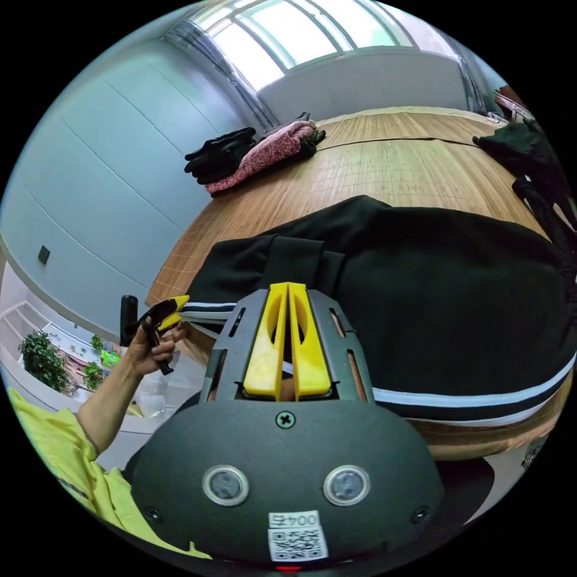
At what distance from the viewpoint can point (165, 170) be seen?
1.248 m

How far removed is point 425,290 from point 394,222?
0.131 meters

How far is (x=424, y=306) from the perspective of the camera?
0.610ft

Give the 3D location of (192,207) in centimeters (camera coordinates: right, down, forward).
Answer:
(-114.0, -101.4, 162.7)

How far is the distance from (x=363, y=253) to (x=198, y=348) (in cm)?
46.7

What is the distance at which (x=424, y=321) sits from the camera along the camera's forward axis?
178 mm

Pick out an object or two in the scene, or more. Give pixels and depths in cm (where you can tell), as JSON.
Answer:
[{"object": "bamboo-mat-covered bed", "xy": [384, 167], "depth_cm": 40.9}, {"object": "black sweatpants", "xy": [444, 301]}]

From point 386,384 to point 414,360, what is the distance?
47mm

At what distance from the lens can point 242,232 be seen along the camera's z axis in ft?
1.943

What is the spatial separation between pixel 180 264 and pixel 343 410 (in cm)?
94.7

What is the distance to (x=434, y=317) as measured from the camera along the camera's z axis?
0.173m

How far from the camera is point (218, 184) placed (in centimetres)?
92.8

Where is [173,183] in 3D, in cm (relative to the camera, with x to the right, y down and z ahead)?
(-130.8, -124.7, 136.9)

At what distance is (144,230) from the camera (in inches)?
50.28

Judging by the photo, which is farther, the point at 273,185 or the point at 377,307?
the point at 273,185

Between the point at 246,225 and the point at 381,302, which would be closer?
the point at 381,302

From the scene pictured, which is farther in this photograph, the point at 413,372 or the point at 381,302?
the point at 381,302

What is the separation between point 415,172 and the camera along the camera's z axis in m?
0.339
